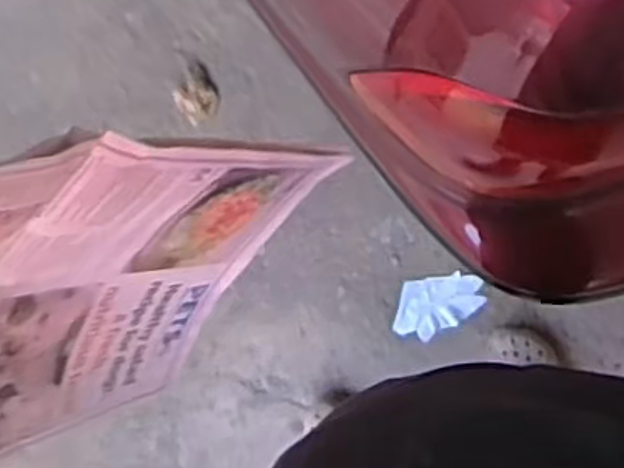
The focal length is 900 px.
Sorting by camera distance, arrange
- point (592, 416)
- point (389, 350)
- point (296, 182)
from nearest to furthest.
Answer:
point (592, 416) < point (296, 182) < point (389, 350)

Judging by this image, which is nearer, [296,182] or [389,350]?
[296,182]

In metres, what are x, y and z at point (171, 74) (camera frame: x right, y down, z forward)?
(-0.229, -0.265, 1.545)

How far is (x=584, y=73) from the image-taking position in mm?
515

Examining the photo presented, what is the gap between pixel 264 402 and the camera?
4.822 ft

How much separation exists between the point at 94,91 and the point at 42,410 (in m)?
0.942

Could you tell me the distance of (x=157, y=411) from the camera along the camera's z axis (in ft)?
4.874

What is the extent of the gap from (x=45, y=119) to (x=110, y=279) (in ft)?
3.267

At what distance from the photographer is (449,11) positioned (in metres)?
0.644

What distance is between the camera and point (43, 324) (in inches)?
27.38

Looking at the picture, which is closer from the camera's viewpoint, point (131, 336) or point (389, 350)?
point (131, 336)

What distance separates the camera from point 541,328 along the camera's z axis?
1389mm

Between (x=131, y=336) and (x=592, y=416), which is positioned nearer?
(x=592, y=416)

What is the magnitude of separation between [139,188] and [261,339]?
0.879 meters

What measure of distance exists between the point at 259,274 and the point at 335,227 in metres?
0.148

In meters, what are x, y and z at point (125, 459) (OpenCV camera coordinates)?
(-0.292, 0.360, 1.483)

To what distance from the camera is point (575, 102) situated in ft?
1.710

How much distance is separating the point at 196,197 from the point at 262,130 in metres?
0.862

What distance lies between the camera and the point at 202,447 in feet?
4.833

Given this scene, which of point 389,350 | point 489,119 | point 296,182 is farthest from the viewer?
point 389,350

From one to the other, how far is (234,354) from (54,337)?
77.9 cm

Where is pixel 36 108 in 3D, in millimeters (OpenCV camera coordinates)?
(-476, -220, 1655)

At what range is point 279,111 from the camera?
1529 millimetres
